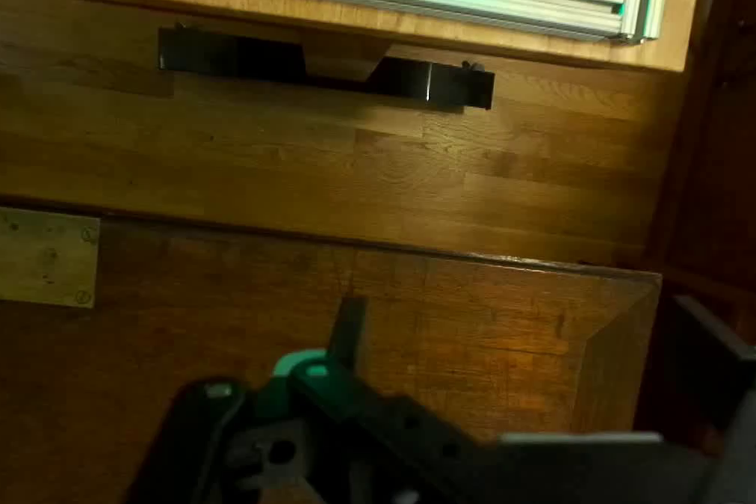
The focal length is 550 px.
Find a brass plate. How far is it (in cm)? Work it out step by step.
Position in the image: (35, 258)
Edge pixels: (30, 302), (39, 212)
Size in the image = sqrt((39 - 30)^2 + (302 - 212)^2) = 90 px
Real size: about 6.5 cm
Depth = focal length * real size / size in the image = 550 * 6.5 / 90 = 39.7 cm
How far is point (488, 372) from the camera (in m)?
0.461
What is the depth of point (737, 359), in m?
0.126
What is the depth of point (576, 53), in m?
0.466
